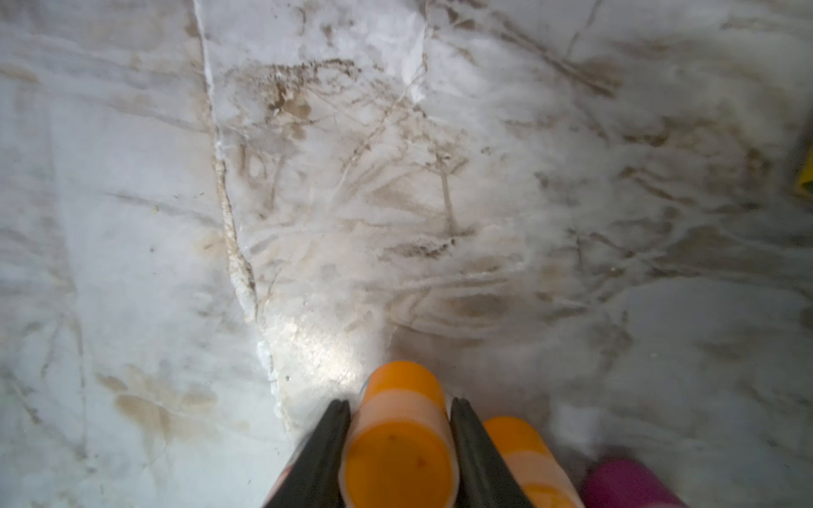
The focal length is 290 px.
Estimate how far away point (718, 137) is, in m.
0.114
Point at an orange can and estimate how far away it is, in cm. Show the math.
Location: (413, 420)
Endpoints: (347, 434), (451, 434)
Apparent size = 451 - 347 = 104 px
Physical size ≈ 2.7 cm
Distance = focal length · physical size / apparent size = 290 · 2.7 / 104 = 7.5 cm
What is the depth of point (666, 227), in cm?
11.6
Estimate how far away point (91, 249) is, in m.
0.134
